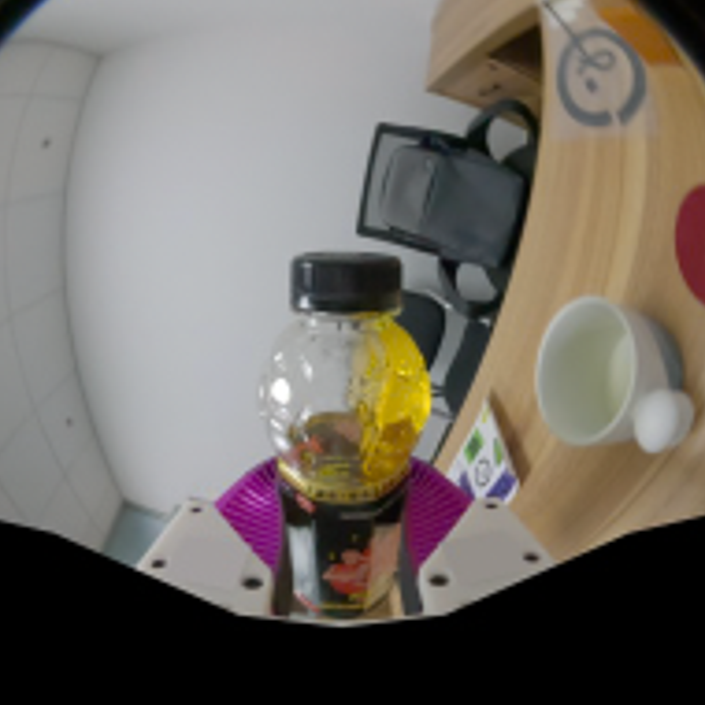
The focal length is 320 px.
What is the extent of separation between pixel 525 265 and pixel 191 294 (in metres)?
1.496

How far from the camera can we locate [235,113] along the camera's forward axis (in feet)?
3.490

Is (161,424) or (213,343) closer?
(213,343)

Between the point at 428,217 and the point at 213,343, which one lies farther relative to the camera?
the point at 213,343

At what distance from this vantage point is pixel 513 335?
14.43 inches

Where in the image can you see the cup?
(595, 369)

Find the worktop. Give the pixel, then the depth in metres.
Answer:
(595,235), 0.223 metres

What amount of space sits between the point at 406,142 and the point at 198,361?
1.442 meters

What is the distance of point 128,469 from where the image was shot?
205.8 centimetres

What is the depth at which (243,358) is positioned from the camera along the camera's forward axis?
63.02 inches

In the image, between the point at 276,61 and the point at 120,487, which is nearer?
the point at 276,61

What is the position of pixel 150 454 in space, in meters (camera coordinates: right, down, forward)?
(-1.465, 0.774, 1.947)

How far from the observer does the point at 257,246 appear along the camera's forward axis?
1.355m

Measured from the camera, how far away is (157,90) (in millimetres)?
942

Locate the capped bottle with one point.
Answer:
(346, 421)

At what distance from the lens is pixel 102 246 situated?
50.98 inches

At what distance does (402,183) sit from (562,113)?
0.664 m

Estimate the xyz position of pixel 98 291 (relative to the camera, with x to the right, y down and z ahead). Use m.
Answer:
(-1.459, -0.326, 1.406)

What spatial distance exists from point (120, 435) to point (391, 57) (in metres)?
2.862

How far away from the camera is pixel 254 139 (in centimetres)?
113.1
